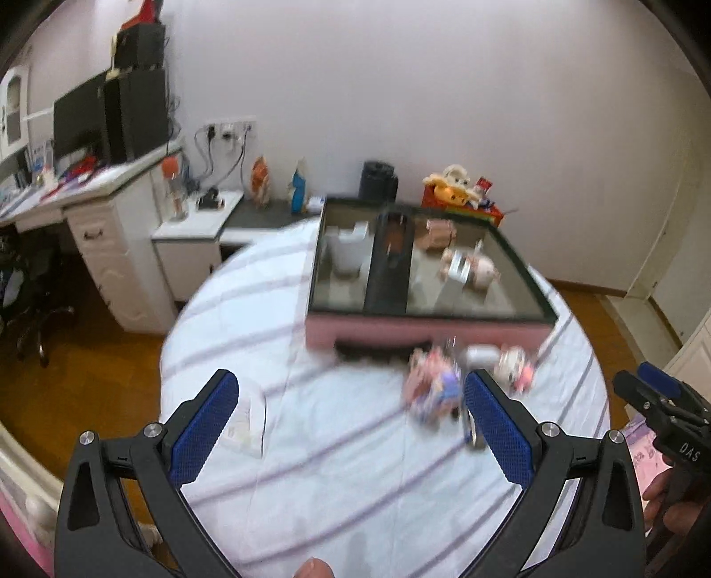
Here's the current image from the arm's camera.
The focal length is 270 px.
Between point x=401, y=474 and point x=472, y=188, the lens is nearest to point x=401, y=474.
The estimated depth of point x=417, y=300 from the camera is 32.0 cm.
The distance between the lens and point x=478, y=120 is 94.4 cm.
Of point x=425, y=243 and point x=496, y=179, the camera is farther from point x=496, y=179.
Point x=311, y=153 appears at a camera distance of 105.0 cm.
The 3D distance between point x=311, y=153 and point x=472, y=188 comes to 76.8 cm.
